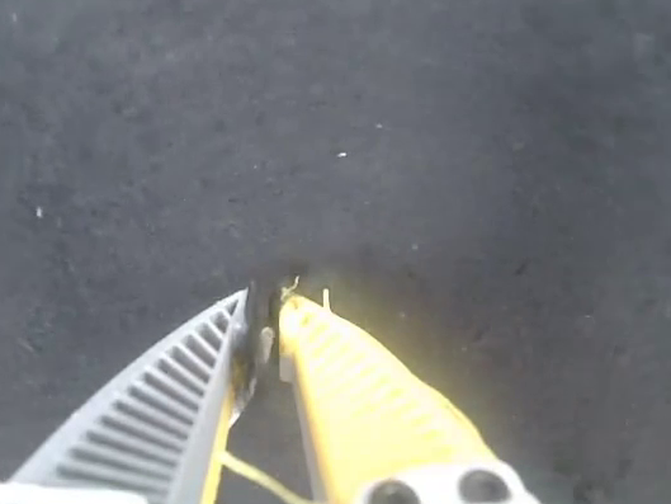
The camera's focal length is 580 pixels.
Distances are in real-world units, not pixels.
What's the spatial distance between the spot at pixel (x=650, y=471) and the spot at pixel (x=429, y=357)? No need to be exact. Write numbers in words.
Nine centimetres.
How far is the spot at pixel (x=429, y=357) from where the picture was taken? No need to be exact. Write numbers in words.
Seventeen centimetres.
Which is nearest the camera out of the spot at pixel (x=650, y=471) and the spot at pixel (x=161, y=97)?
The spot at pixel (x=161, y=97).
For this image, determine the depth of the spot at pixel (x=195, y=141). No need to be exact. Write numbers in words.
Fourteen centimetres.
